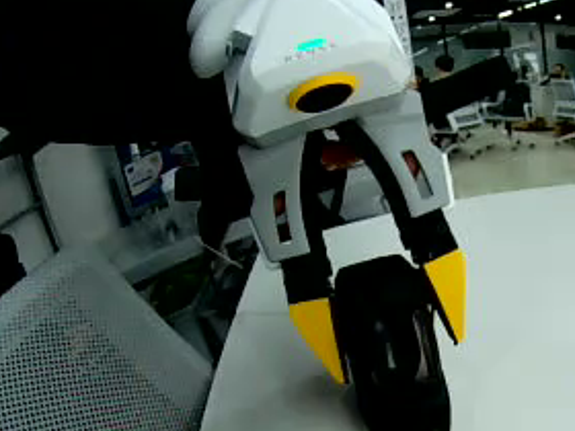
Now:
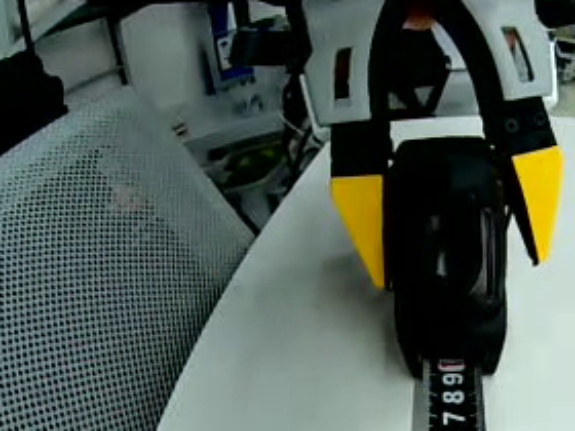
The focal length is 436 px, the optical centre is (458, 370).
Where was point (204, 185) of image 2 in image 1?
[159, 325]
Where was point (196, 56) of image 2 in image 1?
[106, 184]
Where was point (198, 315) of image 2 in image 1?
out of view
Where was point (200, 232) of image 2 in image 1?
[166, 369]
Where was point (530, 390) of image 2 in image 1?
out of view
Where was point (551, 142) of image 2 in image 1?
[453, 246]
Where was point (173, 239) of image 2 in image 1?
[146, 376]
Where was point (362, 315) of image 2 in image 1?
[330, 415]
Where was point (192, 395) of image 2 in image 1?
out of view
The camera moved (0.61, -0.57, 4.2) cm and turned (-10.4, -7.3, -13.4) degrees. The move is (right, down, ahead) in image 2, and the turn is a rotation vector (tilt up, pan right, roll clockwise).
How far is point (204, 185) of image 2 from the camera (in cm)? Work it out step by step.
In image 1: (159, 325)
Lens distortion: too large to triangulate
Estimated depth: about 25.8 cm
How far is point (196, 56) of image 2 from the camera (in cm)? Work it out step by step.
In image 1: (106, 184)
Lens distortion: too large to triangulate
Estimated depth: about 159.1 cm
